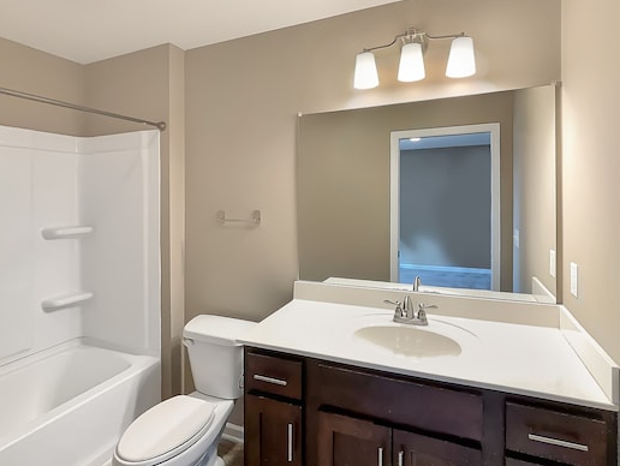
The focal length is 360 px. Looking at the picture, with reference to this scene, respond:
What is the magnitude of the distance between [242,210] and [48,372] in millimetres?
1562

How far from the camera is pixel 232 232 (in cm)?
215

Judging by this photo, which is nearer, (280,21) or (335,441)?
(335,441)

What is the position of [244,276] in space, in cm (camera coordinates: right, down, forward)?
(-39, 26, 214)

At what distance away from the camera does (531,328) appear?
1499mm

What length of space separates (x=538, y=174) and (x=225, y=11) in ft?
5.54

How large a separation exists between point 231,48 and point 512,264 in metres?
1.92

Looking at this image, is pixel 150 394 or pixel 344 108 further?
pixel 150 394

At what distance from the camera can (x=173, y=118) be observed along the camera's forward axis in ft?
7.19

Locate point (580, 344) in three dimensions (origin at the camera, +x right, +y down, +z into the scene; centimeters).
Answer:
(93, 38, 123)

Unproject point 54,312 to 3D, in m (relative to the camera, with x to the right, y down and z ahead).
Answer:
(-1.64, 0.51, 2.34)

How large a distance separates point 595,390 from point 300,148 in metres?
1.57

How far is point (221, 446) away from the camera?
2193 millimetres

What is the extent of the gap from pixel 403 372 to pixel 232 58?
6.28 ft

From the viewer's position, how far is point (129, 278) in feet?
7.53

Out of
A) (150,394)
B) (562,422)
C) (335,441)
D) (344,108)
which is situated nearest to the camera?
(562,422)

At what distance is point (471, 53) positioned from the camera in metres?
1.50

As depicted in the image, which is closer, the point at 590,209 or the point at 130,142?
the point at 590,209

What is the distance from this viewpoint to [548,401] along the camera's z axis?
1.04m

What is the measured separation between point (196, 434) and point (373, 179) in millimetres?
1418

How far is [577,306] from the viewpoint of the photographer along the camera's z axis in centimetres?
131

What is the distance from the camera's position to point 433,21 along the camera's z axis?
1630 millimetres

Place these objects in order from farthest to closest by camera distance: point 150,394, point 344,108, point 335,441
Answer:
point 150,394 > point 344,108 > point 335,441
